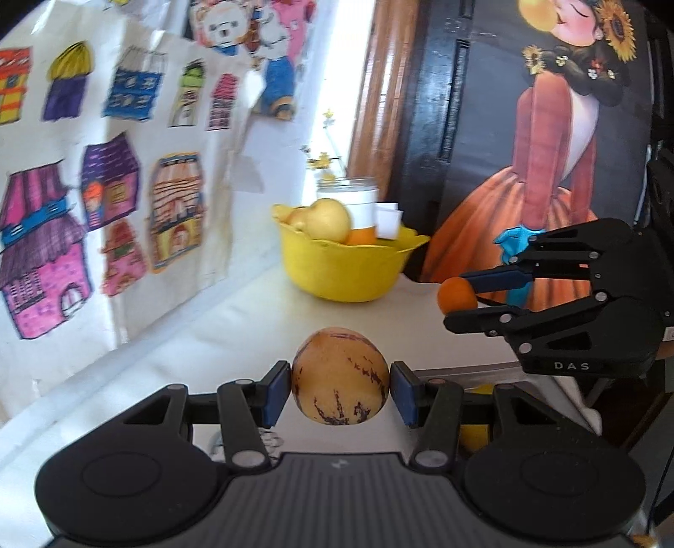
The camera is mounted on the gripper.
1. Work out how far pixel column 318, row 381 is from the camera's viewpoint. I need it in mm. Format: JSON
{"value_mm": 130}
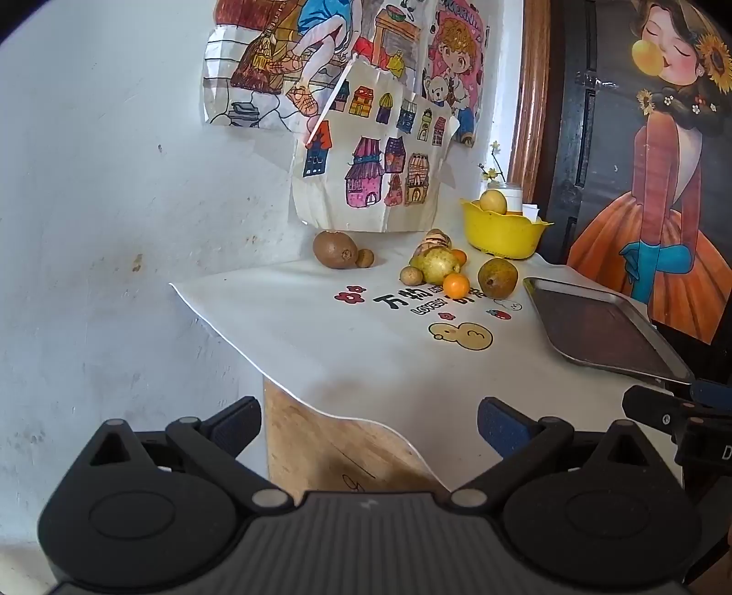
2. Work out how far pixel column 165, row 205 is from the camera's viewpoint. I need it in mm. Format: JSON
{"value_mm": 296}
